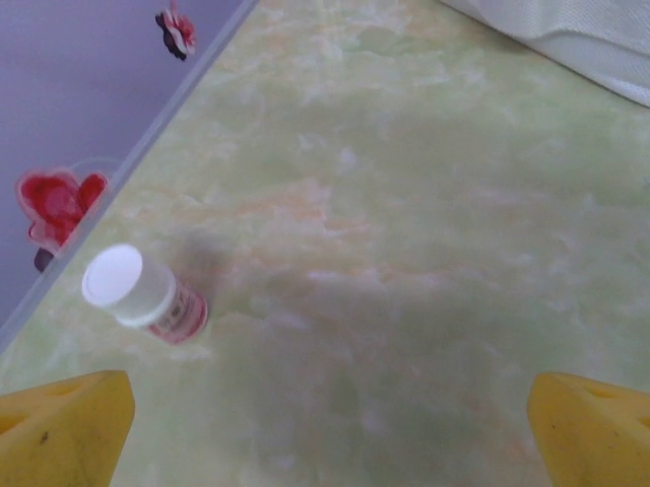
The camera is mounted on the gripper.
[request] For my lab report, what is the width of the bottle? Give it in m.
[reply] 0.028
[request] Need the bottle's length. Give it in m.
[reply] 0.056
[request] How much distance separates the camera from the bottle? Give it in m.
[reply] 0.146
